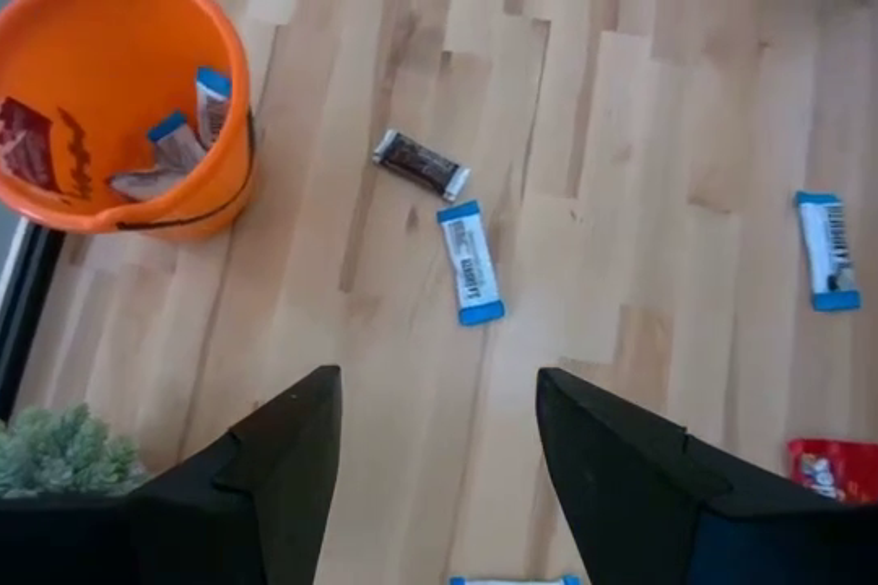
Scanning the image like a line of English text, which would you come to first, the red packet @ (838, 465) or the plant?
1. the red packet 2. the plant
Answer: 2
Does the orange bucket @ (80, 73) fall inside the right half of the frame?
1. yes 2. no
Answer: 2
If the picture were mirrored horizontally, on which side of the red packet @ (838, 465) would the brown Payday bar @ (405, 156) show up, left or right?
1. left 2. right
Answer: 2
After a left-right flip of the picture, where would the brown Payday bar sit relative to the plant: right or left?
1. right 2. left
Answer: 2
